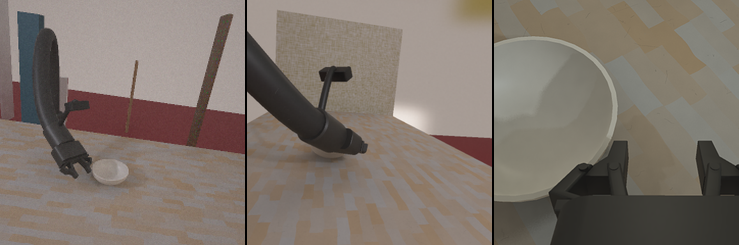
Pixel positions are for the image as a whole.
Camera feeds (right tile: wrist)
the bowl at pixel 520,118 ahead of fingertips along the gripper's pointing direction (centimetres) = 4.2
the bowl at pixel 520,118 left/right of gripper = left
